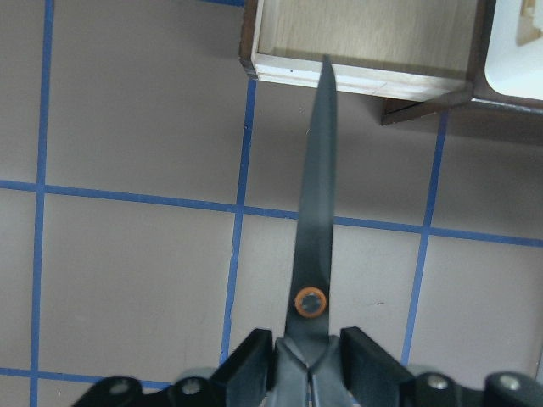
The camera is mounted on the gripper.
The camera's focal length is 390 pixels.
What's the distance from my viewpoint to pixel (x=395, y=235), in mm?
Roughly 503 millimeters from the viewpoint.
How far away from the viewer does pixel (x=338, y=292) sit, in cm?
It's 50.9 centimeters away.
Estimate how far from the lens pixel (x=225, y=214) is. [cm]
It's 48.9 centimeters away.
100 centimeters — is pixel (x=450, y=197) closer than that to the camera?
Yep.
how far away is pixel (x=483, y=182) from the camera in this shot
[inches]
That's 19.6 inches.
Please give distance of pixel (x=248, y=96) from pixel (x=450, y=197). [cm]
They're about 28.4 centimeters apart.
